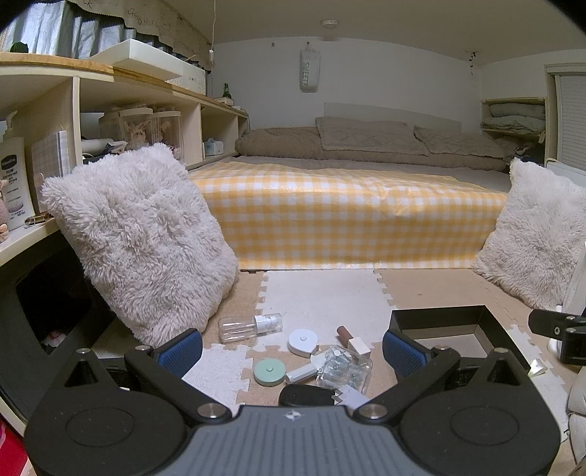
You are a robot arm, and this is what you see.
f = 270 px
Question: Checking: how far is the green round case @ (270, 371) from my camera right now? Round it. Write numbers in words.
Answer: Thirty-nine centimetres.

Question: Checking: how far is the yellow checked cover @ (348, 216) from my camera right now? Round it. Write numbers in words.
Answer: Sixty-two centimetres.

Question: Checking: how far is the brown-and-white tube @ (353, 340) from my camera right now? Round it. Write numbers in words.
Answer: Forty-two centimetres.

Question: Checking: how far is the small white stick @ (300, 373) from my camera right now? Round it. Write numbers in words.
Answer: Thirty-seven centimetres.

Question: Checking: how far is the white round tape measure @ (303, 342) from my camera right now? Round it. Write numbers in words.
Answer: Forty-four centimetres.

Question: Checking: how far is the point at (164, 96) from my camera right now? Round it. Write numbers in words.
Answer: Sixty-five centimetres.

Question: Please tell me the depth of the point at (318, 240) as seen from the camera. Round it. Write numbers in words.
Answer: Sixty-seven centimetres.

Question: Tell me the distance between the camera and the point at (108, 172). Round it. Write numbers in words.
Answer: Thirty-five centimetres.

